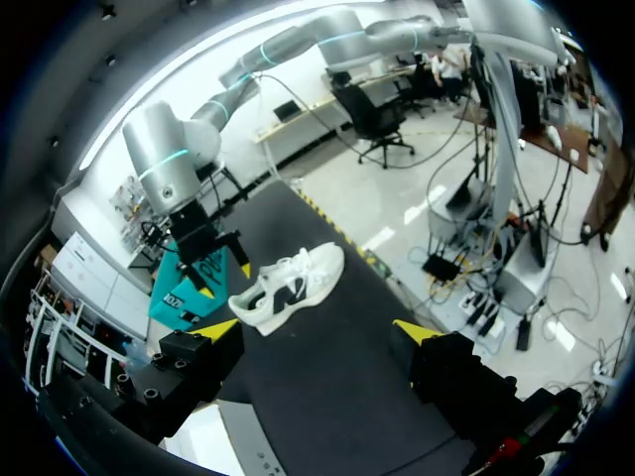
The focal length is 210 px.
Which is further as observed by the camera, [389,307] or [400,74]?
[400,74]

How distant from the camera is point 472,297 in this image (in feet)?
2.608

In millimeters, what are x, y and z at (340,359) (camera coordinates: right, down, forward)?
(44, 225, 361)

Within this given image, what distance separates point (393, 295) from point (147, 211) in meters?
3.506

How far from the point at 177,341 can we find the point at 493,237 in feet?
3.817

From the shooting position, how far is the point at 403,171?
188.9 cm

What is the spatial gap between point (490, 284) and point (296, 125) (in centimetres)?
337.3

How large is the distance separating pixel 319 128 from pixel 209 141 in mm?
3427

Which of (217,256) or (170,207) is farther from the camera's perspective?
(217,256)

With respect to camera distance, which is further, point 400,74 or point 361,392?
point 400,74

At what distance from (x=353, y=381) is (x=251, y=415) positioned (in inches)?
9.45

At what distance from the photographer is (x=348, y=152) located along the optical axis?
105.27 inches

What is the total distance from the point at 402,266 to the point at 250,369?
1.007m

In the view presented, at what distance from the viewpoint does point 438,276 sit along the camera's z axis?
985 millimetres

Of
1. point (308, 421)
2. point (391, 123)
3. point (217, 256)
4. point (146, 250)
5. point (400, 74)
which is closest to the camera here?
point (308, 421)

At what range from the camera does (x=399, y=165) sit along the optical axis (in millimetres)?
1978

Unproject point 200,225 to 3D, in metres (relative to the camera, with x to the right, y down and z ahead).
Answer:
(-0.194, -0.030, 0.309)

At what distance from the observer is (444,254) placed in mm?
1046

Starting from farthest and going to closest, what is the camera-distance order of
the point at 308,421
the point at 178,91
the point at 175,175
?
the point at 178,91 > the point at 308,421 > the point at 175,175

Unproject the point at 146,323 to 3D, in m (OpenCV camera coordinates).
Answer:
(-2.679, 1.255, 2.270)

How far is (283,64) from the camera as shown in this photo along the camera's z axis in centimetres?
230.4

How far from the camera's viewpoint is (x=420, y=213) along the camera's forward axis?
1.461m

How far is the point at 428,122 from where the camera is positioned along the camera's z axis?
93.28 inches
